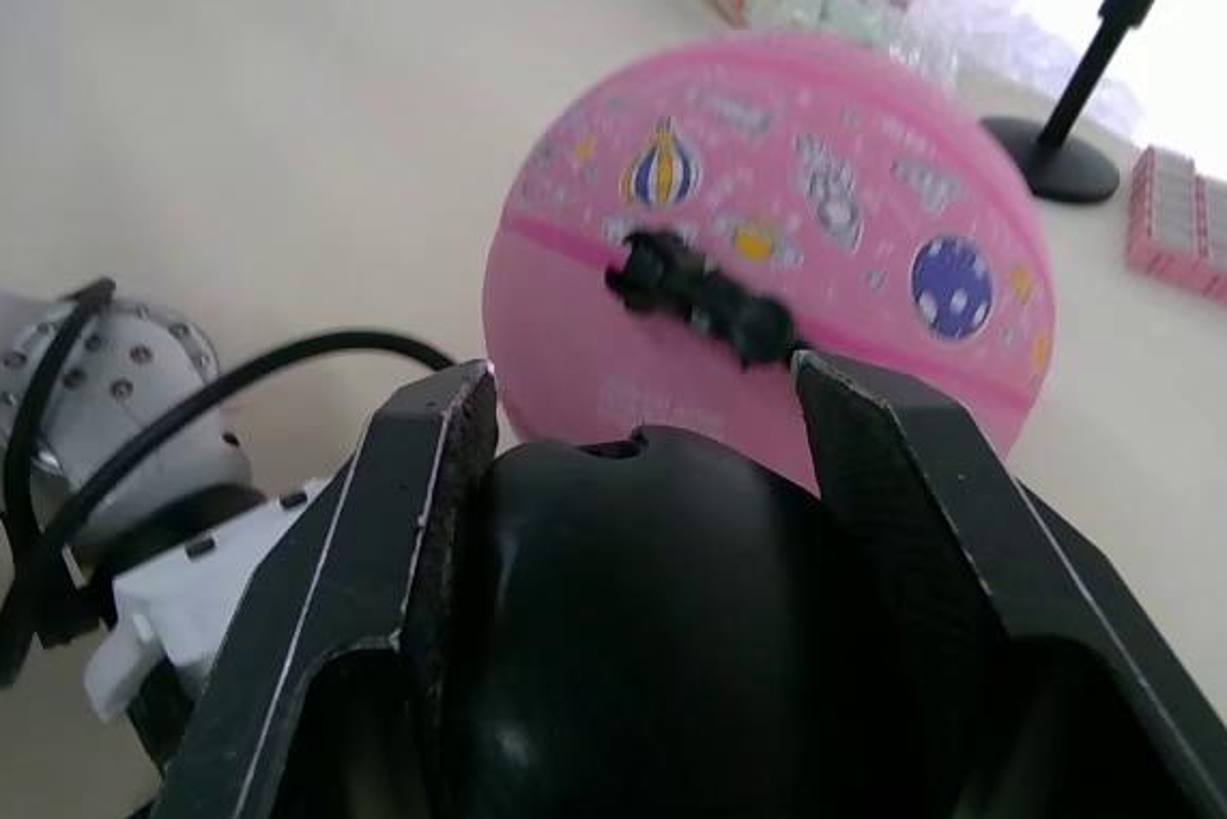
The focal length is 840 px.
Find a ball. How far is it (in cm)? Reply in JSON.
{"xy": [804, 162], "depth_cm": 20.7}
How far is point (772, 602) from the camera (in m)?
0.069
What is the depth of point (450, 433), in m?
0.075
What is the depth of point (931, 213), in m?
0.207
